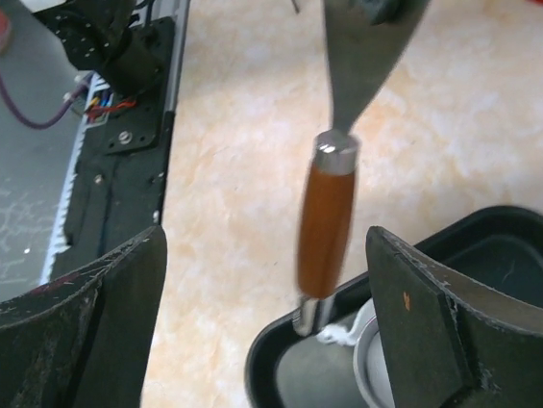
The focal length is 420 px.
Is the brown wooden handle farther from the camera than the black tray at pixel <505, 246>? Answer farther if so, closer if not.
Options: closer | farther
closer

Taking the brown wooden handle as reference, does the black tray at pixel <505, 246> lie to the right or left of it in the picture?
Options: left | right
right

